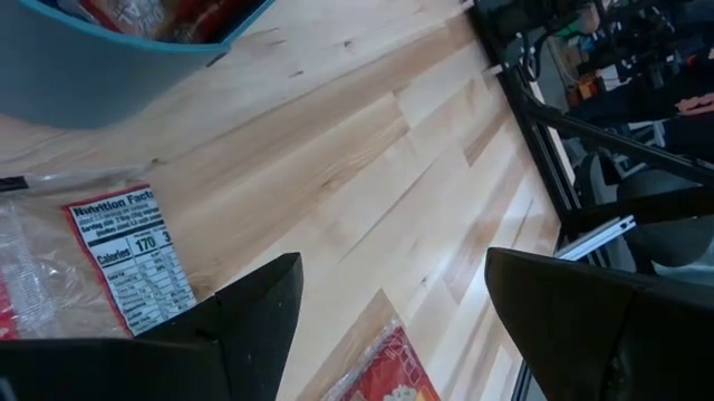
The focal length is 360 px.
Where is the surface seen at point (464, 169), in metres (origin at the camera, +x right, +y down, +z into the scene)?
(0.131, -0.043, 0.456)

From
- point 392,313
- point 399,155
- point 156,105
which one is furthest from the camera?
point 399,155

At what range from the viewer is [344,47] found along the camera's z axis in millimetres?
337

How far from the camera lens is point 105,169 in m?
0.19

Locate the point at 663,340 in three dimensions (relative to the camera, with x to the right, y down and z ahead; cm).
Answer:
(4.3, 1.9, 5.1)

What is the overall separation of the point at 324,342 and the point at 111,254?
154mm

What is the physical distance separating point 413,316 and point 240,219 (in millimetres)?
193

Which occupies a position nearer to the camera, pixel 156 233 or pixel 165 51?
pixel 165 51

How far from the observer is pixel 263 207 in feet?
0.81

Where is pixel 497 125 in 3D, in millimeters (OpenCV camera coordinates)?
(209, -121, 552)

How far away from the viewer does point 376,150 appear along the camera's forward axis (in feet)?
1.13

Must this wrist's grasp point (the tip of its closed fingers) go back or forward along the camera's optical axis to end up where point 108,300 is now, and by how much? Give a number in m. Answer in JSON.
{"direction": "forward", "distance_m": 0.060}

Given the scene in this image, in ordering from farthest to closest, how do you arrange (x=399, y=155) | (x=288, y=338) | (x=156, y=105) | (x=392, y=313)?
(x=399, y=155)
(x=392, y=313)
(x=156, y=105)
(x=288, y=338)

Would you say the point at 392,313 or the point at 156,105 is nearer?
the point at 156,105

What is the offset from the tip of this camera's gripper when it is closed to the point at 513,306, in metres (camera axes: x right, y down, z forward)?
(0.029, 0.007, -0.018)

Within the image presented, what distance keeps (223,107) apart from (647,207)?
26.22 inches

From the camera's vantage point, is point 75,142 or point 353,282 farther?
point 353,282

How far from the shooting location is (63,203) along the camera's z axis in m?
0.17

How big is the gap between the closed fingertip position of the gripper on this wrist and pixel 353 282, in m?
0.20

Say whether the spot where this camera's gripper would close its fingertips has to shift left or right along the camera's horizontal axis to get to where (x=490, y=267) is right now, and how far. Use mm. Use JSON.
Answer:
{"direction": "right", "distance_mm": 28}

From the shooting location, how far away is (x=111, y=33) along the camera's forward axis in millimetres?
94

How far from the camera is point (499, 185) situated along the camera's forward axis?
51.8 centimetres

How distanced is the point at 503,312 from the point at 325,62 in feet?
0.90

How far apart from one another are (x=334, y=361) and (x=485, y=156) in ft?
1.17

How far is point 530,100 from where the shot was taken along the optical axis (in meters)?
0.60

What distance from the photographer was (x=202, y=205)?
219mm

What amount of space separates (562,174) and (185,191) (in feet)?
2.19
